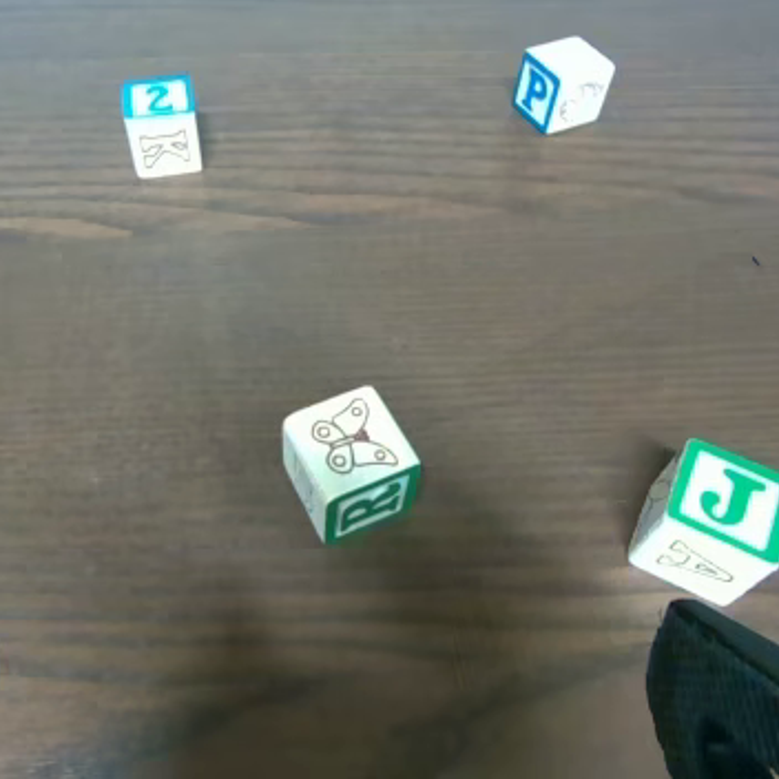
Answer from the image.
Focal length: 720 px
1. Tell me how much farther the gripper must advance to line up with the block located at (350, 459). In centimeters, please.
9.9 cm
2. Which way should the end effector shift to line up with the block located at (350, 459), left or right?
right
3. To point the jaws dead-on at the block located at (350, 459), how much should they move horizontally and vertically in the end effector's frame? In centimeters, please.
right: 1.1 cm, down: 3.5 cm
